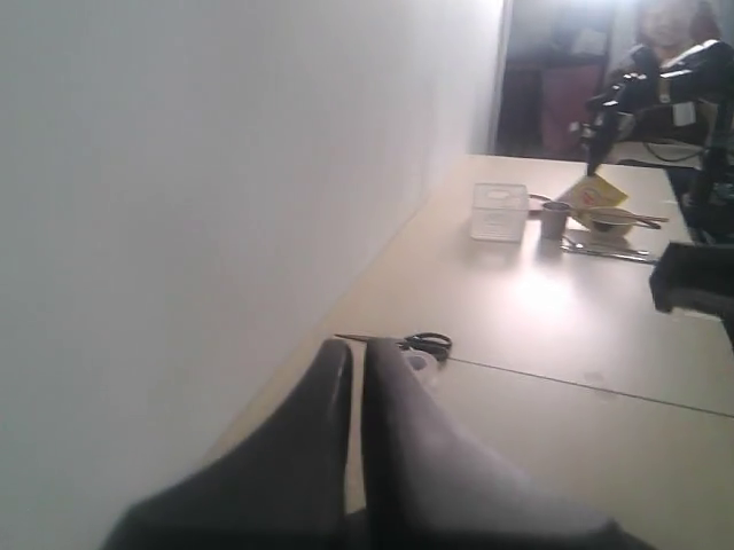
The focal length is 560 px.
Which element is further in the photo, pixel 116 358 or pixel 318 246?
pixel 318 246

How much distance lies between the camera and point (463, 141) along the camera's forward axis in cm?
184.2

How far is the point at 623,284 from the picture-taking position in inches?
43.75

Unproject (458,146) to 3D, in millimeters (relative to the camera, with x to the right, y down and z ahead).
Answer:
(293, -324, 1767)

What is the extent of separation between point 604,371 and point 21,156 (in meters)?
0.801

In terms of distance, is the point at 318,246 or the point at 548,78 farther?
the point at 548,78

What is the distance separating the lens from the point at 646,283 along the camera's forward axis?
3.659 feet

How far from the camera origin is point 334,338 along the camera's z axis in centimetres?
92.1

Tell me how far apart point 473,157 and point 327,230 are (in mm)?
1119

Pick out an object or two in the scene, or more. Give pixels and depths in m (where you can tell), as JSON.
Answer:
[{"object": "clear box", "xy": [501, 212]}, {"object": "yellow packet", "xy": [594, 194], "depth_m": 1.339}, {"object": "small cup", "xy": [556, 218], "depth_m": 1.292}]

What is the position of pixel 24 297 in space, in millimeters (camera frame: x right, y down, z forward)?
(-239, 34, 402)

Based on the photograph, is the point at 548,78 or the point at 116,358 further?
the point at 548,78

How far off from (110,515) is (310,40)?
0.586 meters

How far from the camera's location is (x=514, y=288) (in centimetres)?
109.8

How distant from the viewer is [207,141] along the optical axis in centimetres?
57.2

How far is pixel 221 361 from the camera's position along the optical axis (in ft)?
2.265

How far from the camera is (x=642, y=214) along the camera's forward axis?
4.713 feet
